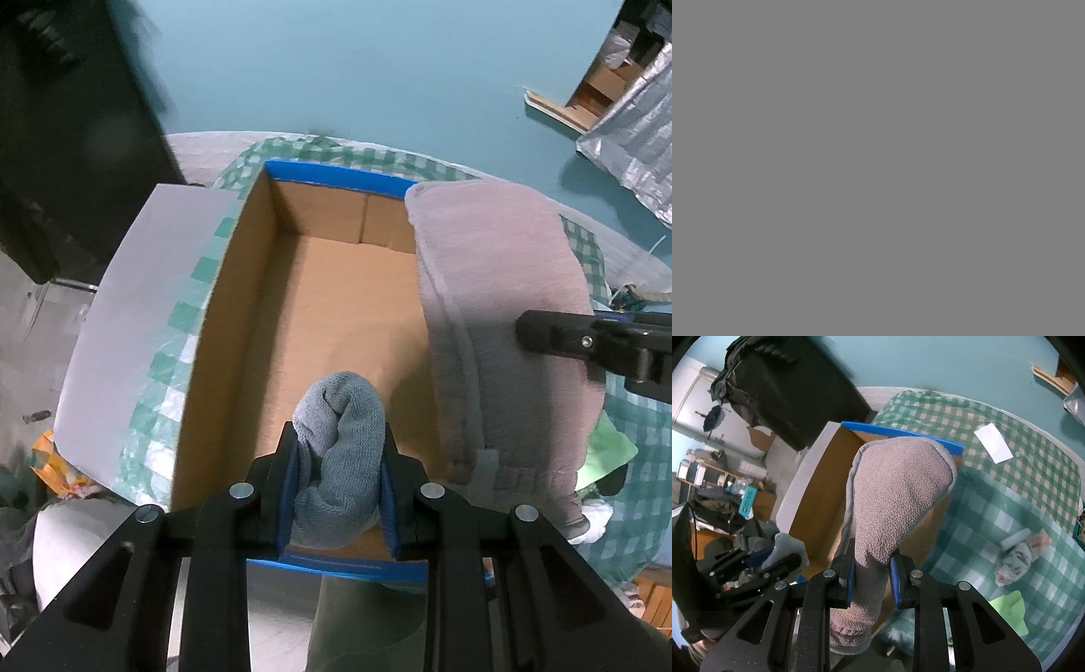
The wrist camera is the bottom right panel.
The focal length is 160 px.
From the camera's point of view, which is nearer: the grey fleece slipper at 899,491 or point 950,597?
point 950,597
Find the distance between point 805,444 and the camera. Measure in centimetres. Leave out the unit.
101.1
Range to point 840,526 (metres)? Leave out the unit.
0.349
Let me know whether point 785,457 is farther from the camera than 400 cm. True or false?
False
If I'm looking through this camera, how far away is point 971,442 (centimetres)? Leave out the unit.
56.2
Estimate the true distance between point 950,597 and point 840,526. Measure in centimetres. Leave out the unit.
30.6
